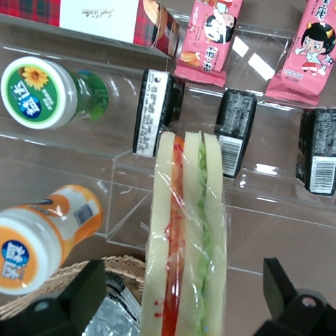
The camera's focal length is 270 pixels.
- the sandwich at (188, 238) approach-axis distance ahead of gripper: 0.7 inches
